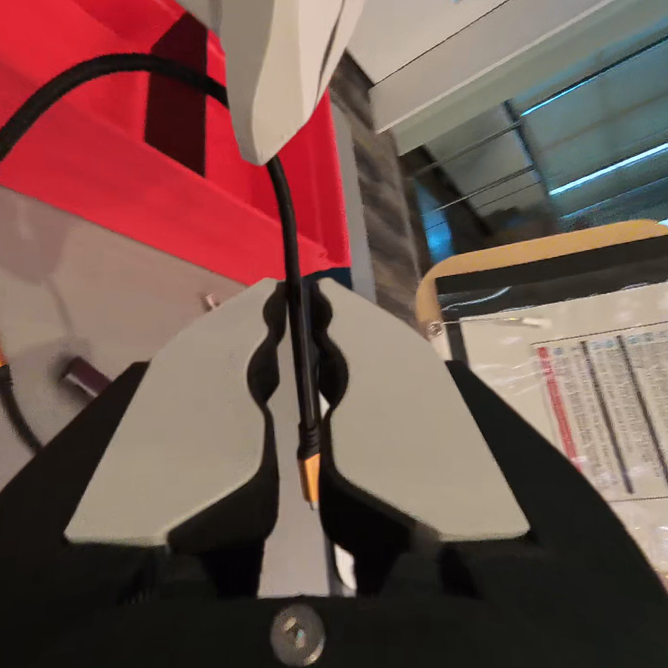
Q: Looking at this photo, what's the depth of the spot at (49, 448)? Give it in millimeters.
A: 75
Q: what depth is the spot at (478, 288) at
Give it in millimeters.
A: 432
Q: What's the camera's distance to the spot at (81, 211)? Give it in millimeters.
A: 291
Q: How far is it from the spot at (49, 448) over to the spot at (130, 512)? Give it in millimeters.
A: 21
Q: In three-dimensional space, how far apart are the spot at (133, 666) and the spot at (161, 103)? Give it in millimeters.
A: 388
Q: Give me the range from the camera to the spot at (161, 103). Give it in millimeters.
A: 348
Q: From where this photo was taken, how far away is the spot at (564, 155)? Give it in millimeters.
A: 4712
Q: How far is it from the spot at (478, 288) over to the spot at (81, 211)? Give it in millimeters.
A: 331
